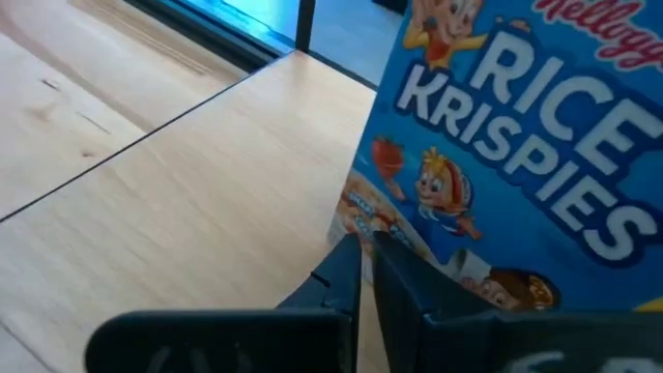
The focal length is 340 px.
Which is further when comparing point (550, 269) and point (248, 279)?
point (248, 279)

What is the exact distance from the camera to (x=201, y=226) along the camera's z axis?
0.457ft

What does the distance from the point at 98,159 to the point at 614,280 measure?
0.24m

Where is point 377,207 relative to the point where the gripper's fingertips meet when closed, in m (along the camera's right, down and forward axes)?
(0.003, -0.012, 0.005)

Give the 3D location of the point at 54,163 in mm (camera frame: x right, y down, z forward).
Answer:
(-163, -14, 191)

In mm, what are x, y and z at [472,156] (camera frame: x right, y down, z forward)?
(33, -7, 81)

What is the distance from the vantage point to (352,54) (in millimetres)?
2025

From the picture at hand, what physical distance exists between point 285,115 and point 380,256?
126mm

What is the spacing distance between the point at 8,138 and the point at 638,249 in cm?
28.5

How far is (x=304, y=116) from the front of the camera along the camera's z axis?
0.19 m

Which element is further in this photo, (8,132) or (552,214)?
(8,132)

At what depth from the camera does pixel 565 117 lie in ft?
0.21

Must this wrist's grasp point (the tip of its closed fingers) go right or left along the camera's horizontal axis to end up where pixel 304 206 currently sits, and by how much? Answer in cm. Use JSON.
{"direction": "left", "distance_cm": 2.6}

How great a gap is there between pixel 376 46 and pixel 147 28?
2.05 metres

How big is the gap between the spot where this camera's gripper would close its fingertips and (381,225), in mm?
9

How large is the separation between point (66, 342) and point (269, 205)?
8.3cm

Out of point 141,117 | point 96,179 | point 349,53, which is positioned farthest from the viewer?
point 349,53

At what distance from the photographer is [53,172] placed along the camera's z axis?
0.19 metres

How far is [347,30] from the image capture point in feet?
7.20

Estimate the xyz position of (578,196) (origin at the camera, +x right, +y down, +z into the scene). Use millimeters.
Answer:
(48, 2, 66)

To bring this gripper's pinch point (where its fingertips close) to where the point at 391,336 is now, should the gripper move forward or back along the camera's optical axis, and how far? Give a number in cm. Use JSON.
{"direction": "back", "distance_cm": 2.9}

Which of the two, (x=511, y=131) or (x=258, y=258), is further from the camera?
(x=258, y=258)

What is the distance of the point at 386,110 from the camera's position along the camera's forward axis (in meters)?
0.10

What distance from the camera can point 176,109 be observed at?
23.8 cm

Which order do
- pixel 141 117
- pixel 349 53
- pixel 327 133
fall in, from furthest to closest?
1. pixel 349 53
2. pixel 141 117
3. pixel 327 133

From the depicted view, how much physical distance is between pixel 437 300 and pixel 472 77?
4.9 cm

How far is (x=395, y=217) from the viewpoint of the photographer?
109 mm
